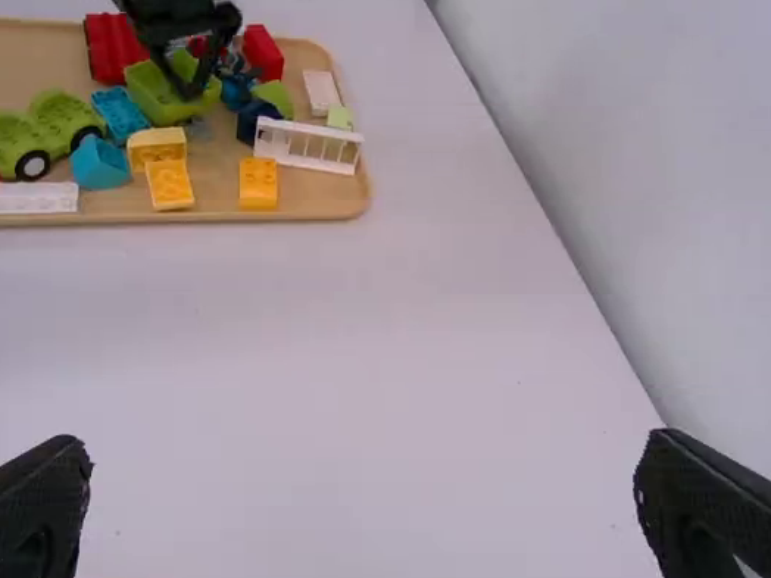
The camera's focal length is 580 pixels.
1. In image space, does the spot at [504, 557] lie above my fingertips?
No.
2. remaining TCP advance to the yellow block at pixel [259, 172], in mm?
411 mm.
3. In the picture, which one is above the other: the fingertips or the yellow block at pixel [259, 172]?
The yellow block at pixel [259, 172] appears above the fingertips in the picture.
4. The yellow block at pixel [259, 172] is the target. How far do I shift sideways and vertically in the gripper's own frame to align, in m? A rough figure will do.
Move the gripper 0.09 m to the left and 0.08 m down.
